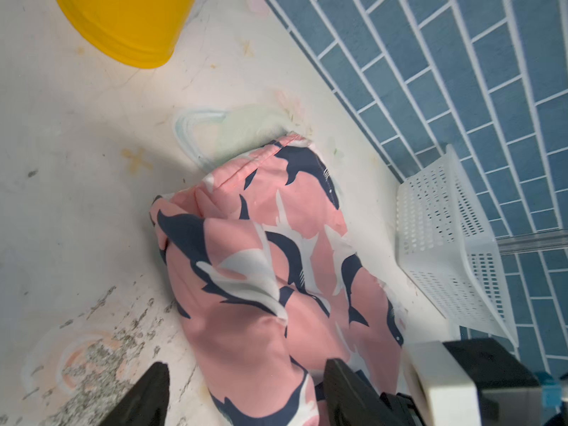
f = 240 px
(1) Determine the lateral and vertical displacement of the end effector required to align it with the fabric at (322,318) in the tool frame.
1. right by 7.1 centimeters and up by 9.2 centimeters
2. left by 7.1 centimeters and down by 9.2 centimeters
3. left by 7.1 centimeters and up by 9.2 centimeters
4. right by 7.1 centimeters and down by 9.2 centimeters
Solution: 4. right by 7.1 centimeters and down by 9.2 centimeters
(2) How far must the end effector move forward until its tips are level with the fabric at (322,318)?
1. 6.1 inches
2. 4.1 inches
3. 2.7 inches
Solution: 2. 4.1 inches
